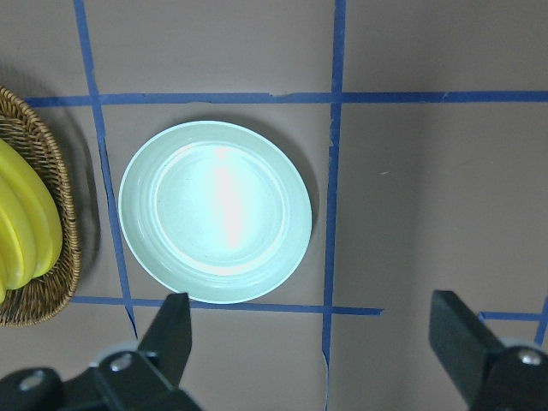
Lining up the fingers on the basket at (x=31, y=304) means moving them 0.306 metres to the left and 0.137 metres down.
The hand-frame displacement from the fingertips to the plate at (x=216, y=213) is 0.085 metres to the left, 0.025 metres down and 0.260 metres forward.
